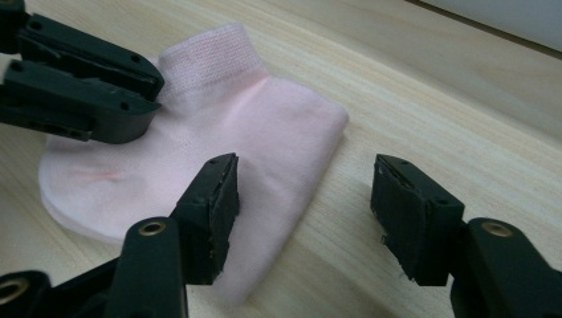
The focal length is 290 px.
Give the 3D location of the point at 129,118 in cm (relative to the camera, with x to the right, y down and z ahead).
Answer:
(-5.1, -1.4, 9.8)

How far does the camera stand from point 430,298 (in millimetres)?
96

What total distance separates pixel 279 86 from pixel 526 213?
102mm

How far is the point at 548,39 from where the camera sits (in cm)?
12.3

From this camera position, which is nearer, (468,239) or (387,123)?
(468,239)

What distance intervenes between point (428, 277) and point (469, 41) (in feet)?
0.400

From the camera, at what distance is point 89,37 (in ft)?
0.315

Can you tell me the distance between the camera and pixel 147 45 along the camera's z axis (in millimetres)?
157

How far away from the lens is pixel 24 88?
0.080 metres

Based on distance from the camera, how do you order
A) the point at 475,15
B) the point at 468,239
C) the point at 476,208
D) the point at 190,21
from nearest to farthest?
the point at 468,239 → the point at 476,208 → the point at 475,15 → the point at 190,21

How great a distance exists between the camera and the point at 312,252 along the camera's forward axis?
106mm

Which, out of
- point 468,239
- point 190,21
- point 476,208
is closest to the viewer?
point 468,239

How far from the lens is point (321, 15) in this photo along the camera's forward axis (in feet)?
0.501

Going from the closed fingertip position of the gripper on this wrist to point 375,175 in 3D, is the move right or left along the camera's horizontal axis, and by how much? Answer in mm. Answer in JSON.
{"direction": "right", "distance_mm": 21}

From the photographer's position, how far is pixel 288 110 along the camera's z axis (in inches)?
4.24

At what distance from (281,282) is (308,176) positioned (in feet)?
0.130

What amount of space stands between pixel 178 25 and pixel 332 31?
0.086m

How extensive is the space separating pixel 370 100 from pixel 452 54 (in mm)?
47

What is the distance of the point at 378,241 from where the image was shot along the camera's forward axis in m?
0.105

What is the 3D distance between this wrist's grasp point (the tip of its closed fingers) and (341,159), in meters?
0.019

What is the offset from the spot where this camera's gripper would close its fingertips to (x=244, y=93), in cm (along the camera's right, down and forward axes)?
(-2.3, -3.4, 0.1)

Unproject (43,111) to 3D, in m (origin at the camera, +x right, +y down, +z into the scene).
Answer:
(-0.070, -0.014, 0.084)

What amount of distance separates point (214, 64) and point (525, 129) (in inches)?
4.97

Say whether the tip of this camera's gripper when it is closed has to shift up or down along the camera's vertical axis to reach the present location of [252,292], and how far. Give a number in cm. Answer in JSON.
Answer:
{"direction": "down", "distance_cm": 3.9}

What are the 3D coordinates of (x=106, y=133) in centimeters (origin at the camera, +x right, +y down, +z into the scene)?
(-6.2, -0.9, 10.2)

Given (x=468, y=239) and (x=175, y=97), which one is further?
(x=175, y=97)
